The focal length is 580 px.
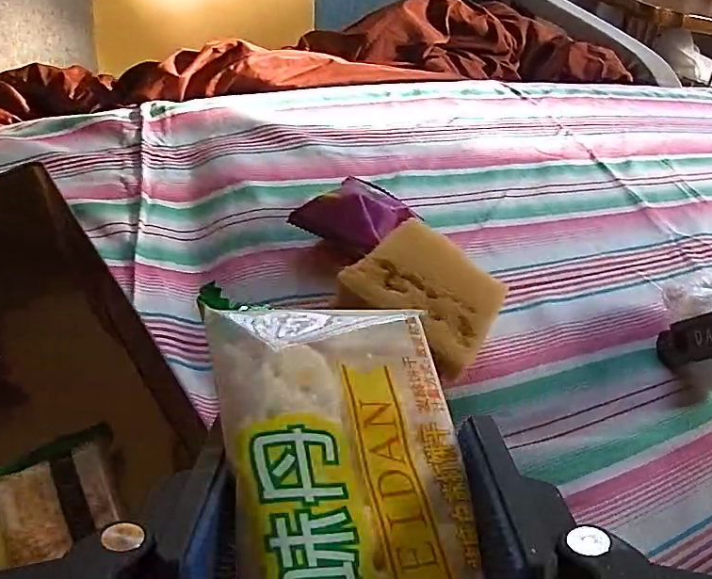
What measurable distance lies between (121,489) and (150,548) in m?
0.159

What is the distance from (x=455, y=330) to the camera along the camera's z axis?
0.252 metres

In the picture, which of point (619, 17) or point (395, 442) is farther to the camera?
point (619, 17)

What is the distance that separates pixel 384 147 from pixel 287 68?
14.1 centimetres

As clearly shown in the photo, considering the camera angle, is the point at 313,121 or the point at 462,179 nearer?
the point at 462,179

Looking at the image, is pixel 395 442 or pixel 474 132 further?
pixel 474 132

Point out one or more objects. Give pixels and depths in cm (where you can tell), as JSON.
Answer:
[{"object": "dark open-top storage box", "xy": [93, 296]}, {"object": "yellow-green label", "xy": [357, 522], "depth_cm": 9.2}]

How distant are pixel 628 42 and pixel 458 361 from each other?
748mm

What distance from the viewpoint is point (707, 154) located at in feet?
1.577

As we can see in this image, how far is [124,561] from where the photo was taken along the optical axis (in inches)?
2.71

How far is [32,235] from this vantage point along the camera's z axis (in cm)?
30.1

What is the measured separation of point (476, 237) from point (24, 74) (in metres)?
0.486

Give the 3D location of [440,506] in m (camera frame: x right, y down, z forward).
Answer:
(0.015, 0.038, 0.097)

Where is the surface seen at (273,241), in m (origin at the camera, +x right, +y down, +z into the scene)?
(-0.047, -0.027, 0.324)

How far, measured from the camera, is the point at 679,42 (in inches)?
39.85

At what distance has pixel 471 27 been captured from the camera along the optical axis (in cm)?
68.1

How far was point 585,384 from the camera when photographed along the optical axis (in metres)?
0.266

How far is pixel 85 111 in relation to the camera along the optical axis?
476 mm
